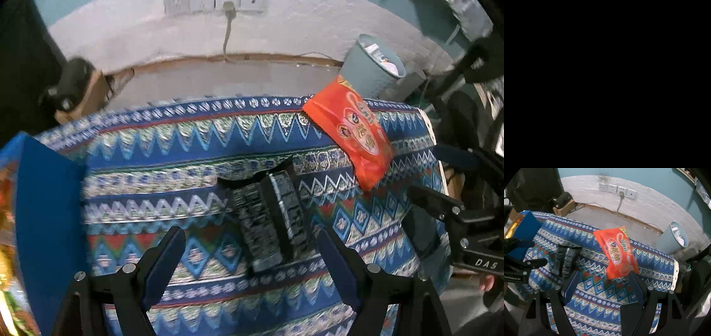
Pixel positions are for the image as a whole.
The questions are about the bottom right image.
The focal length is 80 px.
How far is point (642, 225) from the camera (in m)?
0.74
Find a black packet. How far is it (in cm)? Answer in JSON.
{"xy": [564, 258], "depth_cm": 21.2}
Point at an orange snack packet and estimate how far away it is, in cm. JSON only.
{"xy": [617, 251], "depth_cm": 20.9}
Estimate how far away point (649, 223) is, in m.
0.69
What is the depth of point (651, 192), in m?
0.41
